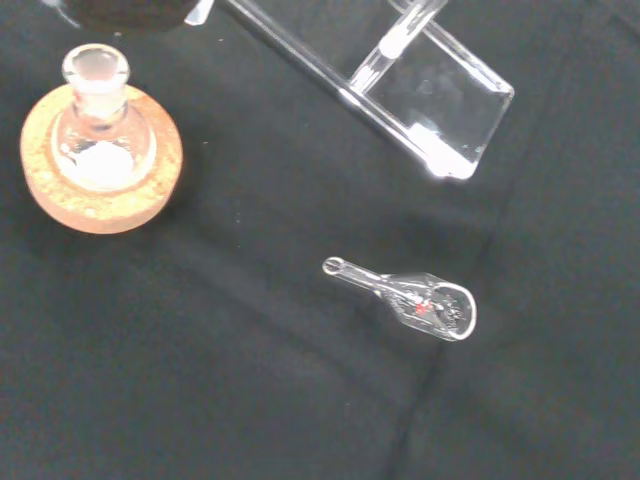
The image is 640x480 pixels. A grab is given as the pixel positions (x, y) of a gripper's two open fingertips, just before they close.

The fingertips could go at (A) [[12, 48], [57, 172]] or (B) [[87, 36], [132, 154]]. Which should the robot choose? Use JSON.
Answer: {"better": "B", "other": "slips"}

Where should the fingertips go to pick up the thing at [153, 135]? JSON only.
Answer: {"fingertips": [[21, 114], [167, 103]]}

